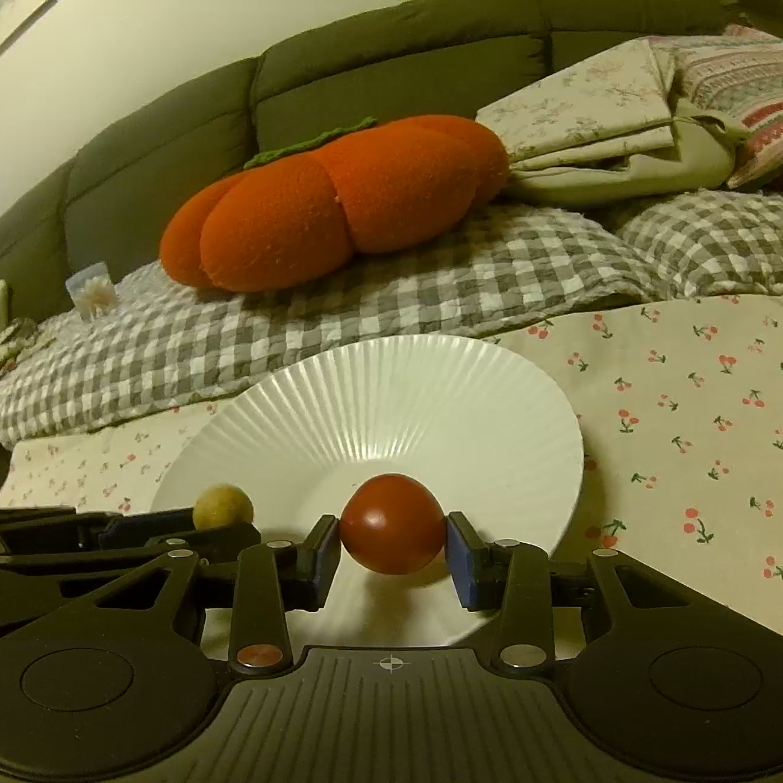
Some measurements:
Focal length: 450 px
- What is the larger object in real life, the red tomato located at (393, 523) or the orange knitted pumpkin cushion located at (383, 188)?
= orange knitted pumpkin cushion
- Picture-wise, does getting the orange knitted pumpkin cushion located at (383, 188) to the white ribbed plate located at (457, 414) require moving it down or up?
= down
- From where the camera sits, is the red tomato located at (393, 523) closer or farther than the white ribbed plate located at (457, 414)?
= closer
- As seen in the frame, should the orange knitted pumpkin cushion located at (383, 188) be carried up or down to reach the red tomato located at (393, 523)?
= down
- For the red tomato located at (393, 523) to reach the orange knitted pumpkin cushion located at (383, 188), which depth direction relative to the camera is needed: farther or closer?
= farther
